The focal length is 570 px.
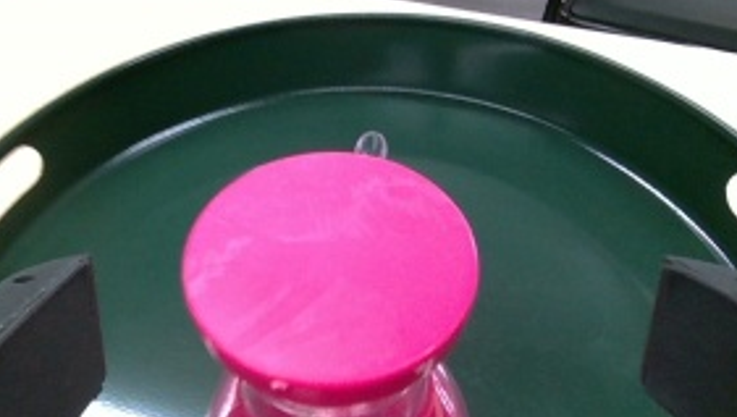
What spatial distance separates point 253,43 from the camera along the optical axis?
290 mm

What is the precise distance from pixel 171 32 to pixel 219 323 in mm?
347

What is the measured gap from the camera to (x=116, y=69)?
25.6cm

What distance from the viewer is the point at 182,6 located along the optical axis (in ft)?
1.32

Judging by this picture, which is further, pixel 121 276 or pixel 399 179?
pixel 121 276

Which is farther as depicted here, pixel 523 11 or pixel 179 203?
pixel 523 11

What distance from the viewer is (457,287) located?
79mm

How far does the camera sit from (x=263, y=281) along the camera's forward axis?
0.257 ft

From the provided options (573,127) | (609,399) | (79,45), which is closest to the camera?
(609,399)

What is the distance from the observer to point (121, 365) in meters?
0.20

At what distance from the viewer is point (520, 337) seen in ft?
0.69

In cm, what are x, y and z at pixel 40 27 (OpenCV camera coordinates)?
(-22.6, -12.5, 37.8)

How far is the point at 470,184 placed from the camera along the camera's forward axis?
0.875ft

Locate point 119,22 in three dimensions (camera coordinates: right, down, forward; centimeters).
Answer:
(-17.2, -12.8, 38.5)

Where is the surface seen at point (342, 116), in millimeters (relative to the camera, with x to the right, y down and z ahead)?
(-14, -48, 303)

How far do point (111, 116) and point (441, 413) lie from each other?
0.22m

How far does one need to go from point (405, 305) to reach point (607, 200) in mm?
208

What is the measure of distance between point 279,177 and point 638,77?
20.8cm

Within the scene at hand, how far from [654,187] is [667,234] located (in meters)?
0.03

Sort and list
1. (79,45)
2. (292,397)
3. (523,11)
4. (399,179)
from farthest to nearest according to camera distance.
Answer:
(523,11)
(79,45)
(399,179)
(292,397)

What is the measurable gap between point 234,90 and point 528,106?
15.1 cm

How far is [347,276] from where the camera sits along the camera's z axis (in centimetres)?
8.0
